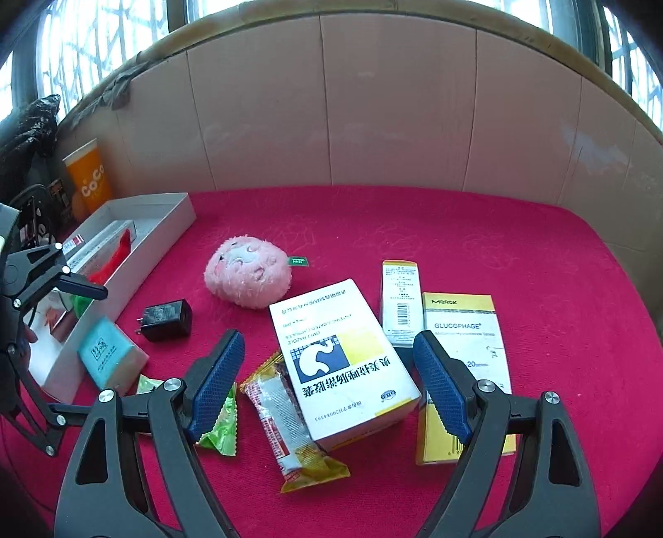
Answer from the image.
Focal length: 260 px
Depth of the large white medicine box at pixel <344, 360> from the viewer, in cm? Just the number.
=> 11.2
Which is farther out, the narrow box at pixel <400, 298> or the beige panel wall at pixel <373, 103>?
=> beige panel wall
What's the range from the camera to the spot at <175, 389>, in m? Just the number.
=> 0.067
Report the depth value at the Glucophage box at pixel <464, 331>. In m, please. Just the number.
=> 0.144
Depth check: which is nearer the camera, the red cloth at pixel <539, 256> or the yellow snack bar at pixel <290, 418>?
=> yellow snack bar
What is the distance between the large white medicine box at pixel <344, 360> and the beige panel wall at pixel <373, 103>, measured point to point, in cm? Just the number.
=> 29.9
